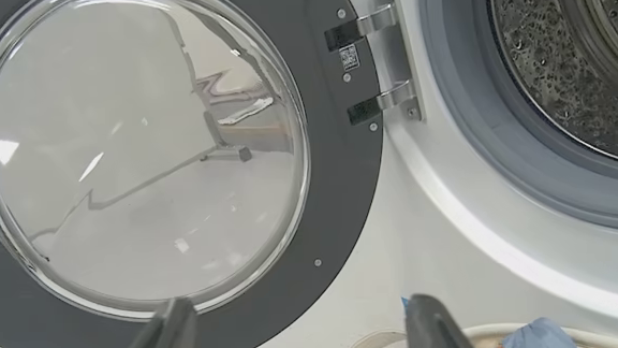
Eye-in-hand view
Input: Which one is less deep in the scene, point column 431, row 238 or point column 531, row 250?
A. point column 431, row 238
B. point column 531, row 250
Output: B
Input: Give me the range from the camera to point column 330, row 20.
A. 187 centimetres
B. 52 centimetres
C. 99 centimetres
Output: B
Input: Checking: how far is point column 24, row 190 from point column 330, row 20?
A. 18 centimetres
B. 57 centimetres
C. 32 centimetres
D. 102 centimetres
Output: C
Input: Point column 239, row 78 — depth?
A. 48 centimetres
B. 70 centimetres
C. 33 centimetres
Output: A
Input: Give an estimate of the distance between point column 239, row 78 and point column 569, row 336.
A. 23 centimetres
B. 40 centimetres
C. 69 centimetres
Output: B
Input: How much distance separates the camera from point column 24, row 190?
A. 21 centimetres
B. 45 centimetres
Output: B
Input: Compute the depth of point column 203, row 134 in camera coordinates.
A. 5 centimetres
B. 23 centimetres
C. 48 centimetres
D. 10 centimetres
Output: C
